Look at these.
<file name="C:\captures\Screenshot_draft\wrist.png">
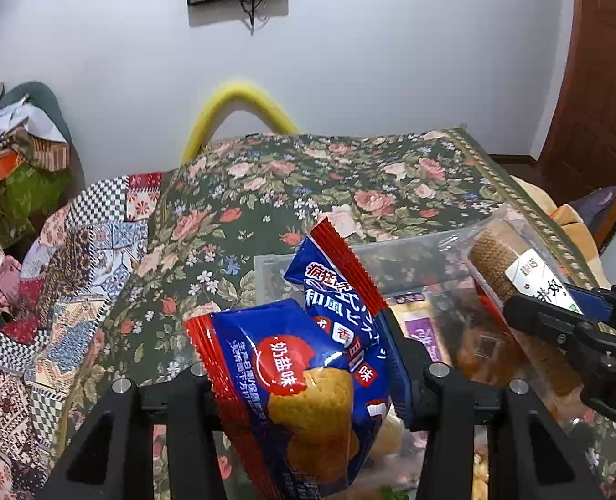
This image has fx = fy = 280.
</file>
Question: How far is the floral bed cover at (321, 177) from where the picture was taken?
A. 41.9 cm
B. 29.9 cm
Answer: A

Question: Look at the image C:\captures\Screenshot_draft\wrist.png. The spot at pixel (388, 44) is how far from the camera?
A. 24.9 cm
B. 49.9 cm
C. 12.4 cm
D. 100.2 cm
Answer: D

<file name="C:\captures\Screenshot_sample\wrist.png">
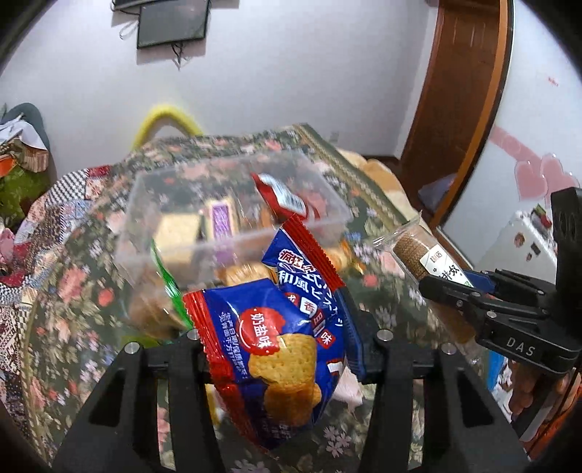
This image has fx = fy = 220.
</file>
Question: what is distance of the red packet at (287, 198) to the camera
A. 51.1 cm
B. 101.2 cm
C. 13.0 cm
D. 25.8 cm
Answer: D

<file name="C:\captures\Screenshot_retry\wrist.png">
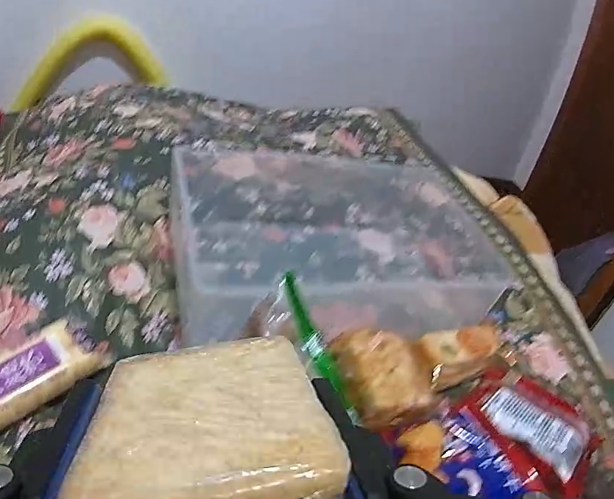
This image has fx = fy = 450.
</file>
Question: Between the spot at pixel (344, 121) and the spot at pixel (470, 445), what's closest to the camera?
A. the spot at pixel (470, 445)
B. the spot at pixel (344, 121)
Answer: A

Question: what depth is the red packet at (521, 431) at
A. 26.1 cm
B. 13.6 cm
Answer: A

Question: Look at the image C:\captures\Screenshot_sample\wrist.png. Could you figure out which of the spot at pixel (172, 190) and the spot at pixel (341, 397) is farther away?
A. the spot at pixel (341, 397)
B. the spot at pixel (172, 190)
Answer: B

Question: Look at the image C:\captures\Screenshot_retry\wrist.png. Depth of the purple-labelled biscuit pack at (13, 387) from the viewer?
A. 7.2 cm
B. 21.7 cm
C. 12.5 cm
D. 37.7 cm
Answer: B

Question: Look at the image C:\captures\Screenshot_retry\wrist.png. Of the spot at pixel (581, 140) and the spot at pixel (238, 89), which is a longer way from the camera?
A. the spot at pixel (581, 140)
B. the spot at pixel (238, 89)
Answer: A

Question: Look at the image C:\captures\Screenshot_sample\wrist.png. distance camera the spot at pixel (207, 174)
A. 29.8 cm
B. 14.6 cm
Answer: A

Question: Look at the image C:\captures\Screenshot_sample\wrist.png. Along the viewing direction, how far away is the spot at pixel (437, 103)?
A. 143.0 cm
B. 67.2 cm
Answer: A

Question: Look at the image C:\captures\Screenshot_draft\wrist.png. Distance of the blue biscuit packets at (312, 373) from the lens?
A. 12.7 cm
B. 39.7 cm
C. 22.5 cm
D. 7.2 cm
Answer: D

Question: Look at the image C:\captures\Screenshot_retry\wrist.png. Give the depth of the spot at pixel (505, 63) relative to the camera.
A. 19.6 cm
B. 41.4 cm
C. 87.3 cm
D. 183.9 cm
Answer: D

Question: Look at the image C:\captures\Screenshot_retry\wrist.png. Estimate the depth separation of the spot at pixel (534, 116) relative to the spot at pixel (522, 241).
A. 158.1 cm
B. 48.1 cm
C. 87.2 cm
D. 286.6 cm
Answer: A

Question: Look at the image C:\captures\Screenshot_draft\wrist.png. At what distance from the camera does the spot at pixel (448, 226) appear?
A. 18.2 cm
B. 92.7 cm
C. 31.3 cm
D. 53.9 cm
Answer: C

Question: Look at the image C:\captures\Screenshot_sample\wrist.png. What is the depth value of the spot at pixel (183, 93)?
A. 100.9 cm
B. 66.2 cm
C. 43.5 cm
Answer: A

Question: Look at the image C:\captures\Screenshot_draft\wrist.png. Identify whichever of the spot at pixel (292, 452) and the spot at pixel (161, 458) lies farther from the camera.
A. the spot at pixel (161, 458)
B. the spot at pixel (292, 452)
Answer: A

